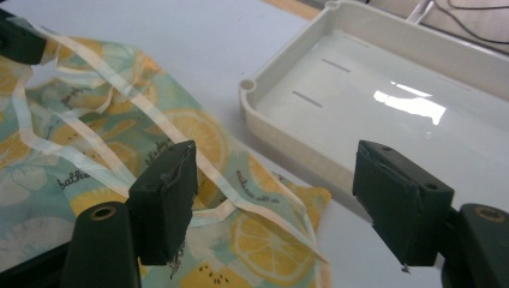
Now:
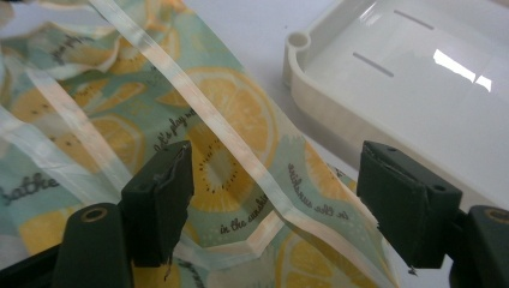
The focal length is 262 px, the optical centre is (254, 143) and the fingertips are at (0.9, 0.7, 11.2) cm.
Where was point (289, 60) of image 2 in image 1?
[241, 99]
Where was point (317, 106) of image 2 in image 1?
[264, 130]
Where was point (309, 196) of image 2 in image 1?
[252, 190]
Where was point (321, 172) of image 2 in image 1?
[260, 174]
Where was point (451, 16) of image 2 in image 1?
[363, 62]
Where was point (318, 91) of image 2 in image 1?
[262, 120]
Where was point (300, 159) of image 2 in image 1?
[245, 166]
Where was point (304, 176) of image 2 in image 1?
[249, 177]
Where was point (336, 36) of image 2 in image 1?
[279, 80]
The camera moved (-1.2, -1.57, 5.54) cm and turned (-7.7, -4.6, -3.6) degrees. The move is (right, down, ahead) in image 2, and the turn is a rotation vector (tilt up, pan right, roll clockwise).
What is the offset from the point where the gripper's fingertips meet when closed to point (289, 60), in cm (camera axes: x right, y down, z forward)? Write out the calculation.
In image 1: (241, 99)
Lens distortion: small
Corrected for the turn = (241, 99) rotated by (7.7, 4.6, 3.6) degrees = (266, 62)
Disparity in x = 266 − 289 = -23 px
Pixels from centre = 266 − 254 = 12 px
Depth = (focal length × move right − pixels from centre × move ahead) / disparity = (262 × (-1.2) − 12 × 5.54) / (-23) = (-314.4 − 66.48) / (-23) = -380.88 / (-23) = 16.6 cm
Right of the camera = (x − centre x) × depth / focal length = (289 − 254) × 16.6 / 262 = 2.2 cm
Down from the camera = (y − centre y) × depth / focal length = (60 − 143) × 16.6 / 262 = -5.3 cm
Offset = (right, down, depth) − fingertips = (2.2, -5.3, 16.6) − (0.9, 0.7, 11.2) = (1.3, -6.0, 5.4) cm
Between the fingers? no
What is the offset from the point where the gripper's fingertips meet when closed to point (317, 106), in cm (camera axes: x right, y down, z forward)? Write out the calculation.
In image 1: (264, 130)
Lens distortion: small
Corrected for the turn = (264, 130) rotated by (7.7, 4.6, 3.6) degrees = (287, 95)
Disparity in x = 287 − 317 = -30 px
Pixels from centre = 287 − 254 = 33 px
Depth = (focal length × move right − pixels from centre × move ahead) / disparity = (262 × (-1.2) − 33 × 5.54) / (-30) = (-314.4 − 182.82) / (-30) = -497.22 / (-30) = 16.6 cm
Right of the camera = (x − centre x) × depth / focal length = (317 − 254) × 16.6 / 262 = 4.0 cm
Down from the camera = (y − centre y) × depth / focal length = (106 − 143) × 16.6 / 262 = -2.3 cm
Offset = (right, down, depth) − fingertips = (4.0, -2.3, 16.6) − (0.9, 0.7, 11.2) = (3.1, -3.0, 5.4) cm
Between the fingers? no
